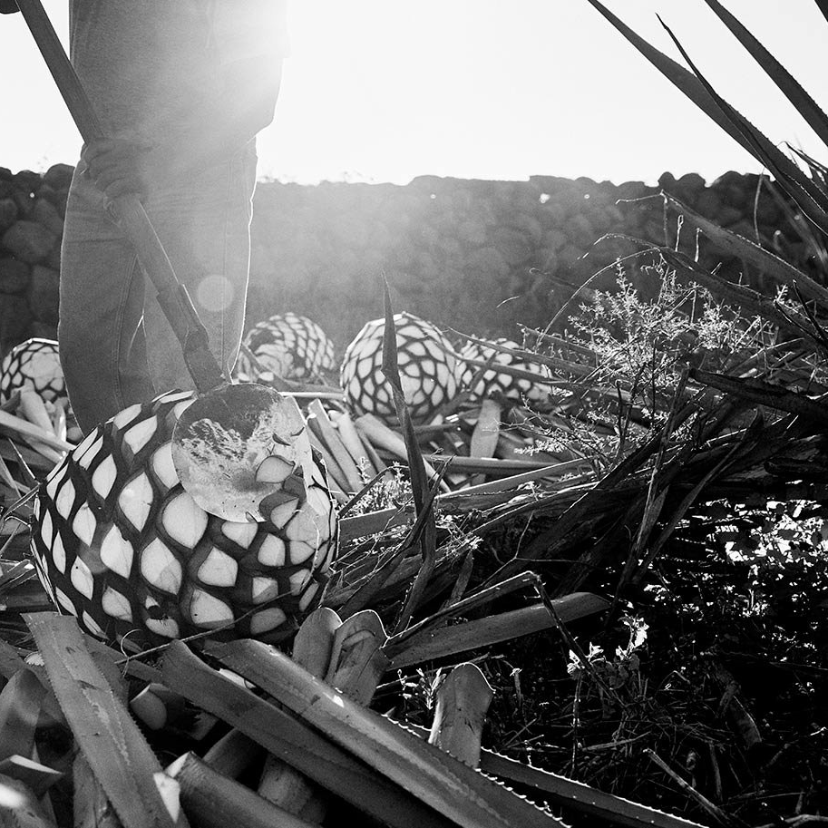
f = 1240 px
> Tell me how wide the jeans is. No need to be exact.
My estimate is 0.5 meters.
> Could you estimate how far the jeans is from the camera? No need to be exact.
Approximately 2.9 meters.
